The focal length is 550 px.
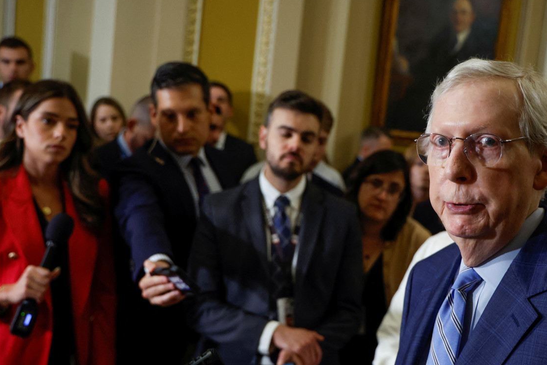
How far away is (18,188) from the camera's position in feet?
7.51

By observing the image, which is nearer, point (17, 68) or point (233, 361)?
point (233, 361)

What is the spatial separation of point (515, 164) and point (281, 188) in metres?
1.47

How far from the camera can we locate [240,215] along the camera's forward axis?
8.12 ft

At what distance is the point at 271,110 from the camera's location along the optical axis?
2.79 metres

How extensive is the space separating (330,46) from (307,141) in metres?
3.86

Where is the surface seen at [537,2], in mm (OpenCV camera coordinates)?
(3513, -2398, 7299)

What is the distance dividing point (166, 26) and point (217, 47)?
1.80 feet

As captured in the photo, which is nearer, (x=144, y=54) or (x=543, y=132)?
(x=543, y=132)

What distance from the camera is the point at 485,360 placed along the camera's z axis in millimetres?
1157

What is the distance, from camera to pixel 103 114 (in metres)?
4.75

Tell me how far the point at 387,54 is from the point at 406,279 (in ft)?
17.9

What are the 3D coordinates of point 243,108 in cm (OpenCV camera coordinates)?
(-31, -77, 574)

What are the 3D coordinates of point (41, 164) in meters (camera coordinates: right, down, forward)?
(-1.01, -0.08, 2.41)

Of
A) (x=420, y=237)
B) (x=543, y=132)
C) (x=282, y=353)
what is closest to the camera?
(x=543, y=132)

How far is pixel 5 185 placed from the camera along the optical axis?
2.28 m

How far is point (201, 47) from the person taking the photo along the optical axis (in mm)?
5521

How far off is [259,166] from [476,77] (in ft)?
9.47

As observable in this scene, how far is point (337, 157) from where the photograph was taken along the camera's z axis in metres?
6.47

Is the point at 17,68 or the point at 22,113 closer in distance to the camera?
the point at 22,113

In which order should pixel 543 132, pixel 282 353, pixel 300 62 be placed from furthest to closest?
pixel 300 62 → pixel 282 353 → pixel 543 132

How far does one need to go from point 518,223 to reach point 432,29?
629 centimetres

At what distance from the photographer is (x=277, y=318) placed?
7.72 feet
